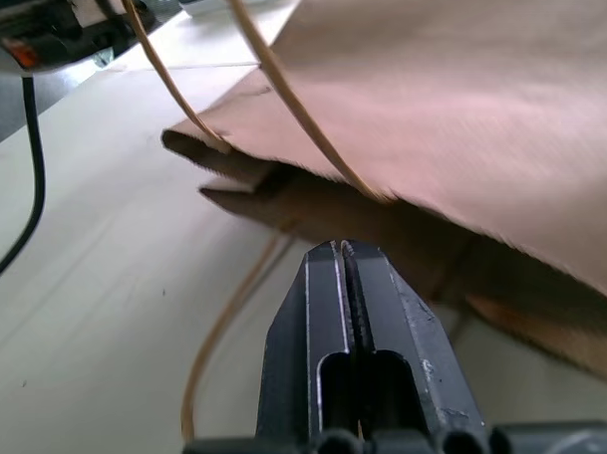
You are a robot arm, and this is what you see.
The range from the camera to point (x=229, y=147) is 16.1 centimetres.
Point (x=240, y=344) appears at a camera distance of 16.0 centimetres.
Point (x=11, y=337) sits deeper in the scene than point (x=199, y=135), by 5.4 centimetres.
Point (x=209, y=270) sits 19.5 centimetres from the camera.
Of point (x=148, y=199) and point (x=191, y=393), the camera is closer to point (x=191, y=393).
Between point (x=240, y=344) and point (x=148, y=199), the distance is 14.5 centimetres.
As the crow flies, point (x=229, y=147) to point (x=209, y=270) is 6.6 centimetres.
